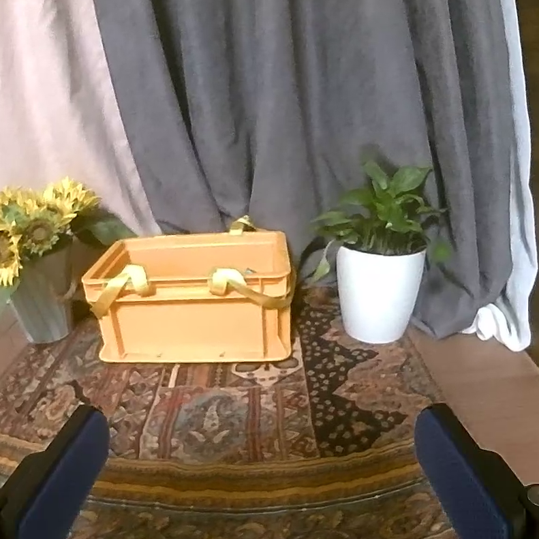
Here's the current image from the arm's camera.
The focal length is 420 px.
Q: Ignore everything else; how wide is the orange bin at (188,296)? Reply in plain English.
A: Just about 28.0 cm.
